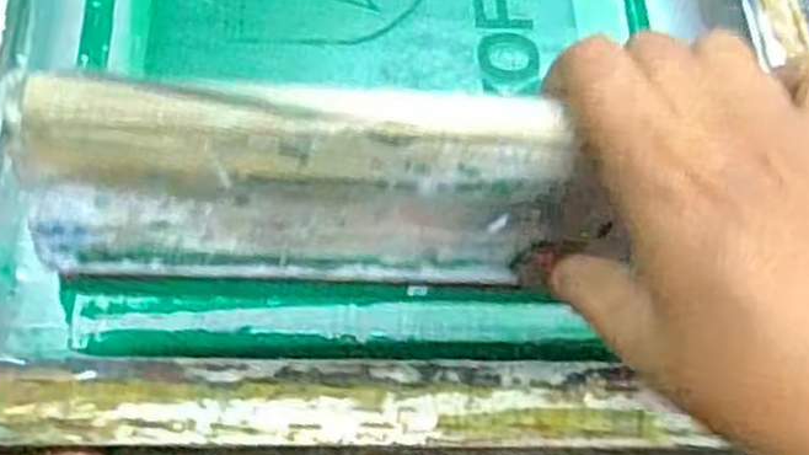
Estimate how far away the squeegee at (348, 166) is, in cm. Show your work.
Edges: (14, 174), (606, 204)
Real size ≈ 19.8 cm
Apparent size = √((606 - 14)² + (204 - 174)²) = 593 px
Focal length ≈ 950 px
Depth = focal length · real size / apparent size = 950 · 19.8 / 593 = 31.7 cm
